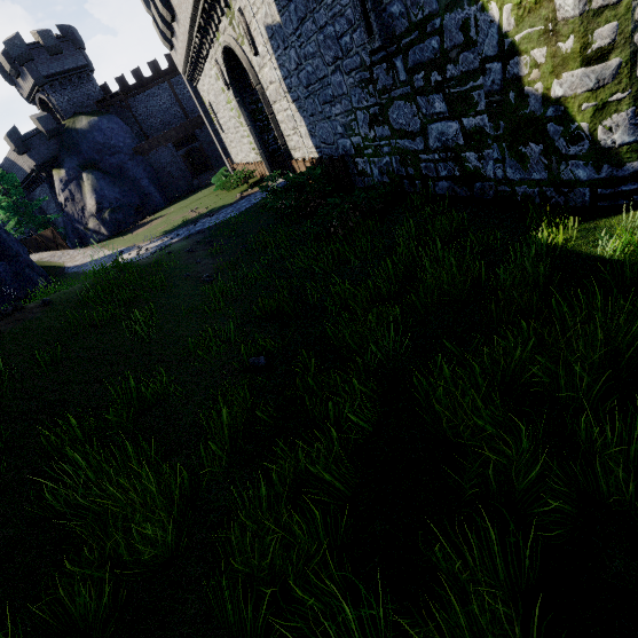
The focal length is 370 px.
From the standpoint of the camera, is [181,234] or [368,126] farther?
[181,234]

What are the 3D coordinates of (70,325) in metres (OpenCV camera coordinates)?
(-5.06, 0.14, 7.31)

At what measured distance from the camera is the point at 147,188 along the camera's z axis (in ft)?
120

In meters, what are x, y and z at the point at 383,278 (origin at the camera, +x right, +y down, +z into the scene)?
(1.16, -0.73, 6.75)

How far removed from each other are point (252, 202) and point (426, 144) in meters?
12.2

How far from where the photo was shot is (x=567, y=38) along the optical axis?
5.07 m

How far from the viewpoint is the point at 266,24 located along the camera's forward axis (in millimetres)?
12828

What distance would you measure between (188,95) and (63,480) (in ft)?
160

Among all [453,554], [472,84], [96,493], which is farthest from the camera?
[472,84]

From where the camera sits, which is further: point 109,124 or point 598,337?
point 109,124

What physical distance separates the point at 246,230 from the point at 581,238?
11343 millimetres

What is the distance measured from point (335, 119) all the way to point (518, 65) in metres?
7.09

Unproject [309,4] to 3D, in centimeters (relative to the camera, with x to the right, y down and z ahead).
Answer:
(-25, -827, 991)

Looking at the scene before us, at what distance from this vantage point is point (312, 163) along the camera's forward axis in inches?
594

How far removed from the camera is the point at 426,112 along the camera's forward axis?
8.13 m

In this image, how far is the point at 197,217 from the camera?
75.2 ft

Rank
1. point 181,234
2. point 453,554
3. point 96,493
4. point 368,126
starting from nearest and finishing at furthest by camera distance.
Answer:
1. point 453,554
2. point 96,493
3. point 368,126
4. point 181,234

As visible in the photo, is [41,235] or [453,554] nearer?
[453,554]

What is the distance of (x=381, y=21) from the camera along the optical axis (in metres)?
7.87

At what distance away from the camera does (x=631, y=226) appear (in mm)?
5175

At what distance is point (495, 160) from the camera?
7.15 m

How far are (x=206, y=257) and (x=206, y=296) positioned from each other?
4075 mm

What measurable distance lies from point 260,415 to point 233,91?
20963 mm
